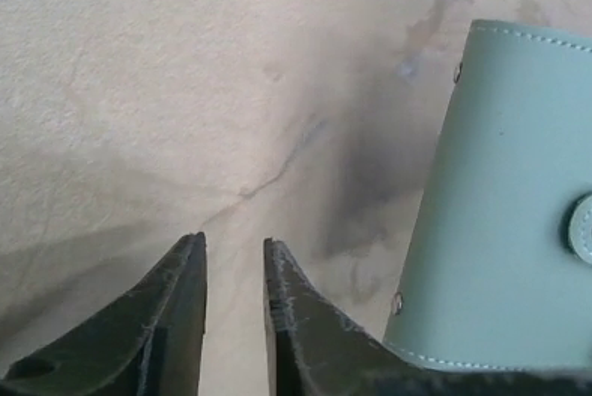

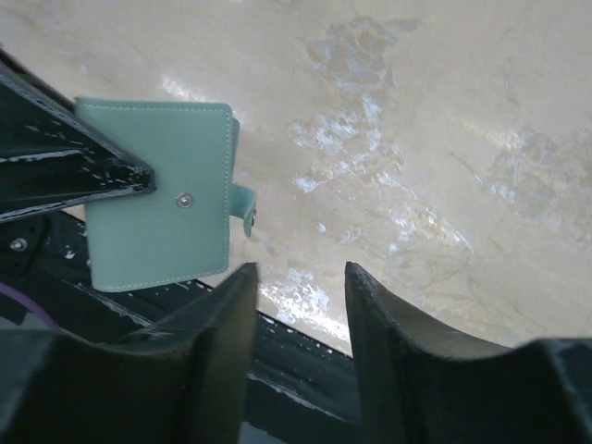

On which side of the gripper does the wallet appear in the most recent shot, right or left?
left
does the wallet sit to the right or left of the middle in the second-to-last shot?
right
